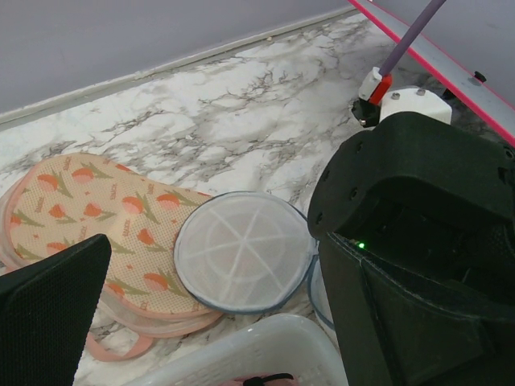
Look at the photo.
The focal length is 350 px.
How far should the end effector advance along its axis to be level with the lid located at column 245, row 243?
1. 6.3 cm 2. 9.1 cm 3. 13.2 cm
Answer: 3.
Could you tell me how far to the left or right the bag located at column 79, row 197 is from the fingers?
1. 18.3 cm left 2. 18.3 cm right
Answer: 1.
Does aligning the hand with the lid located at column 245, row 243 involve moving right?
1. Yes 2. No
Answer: 1.
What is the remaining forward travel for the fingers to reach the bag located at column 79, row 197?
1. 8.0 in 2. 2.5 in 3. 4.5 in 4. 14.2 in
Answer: 1.
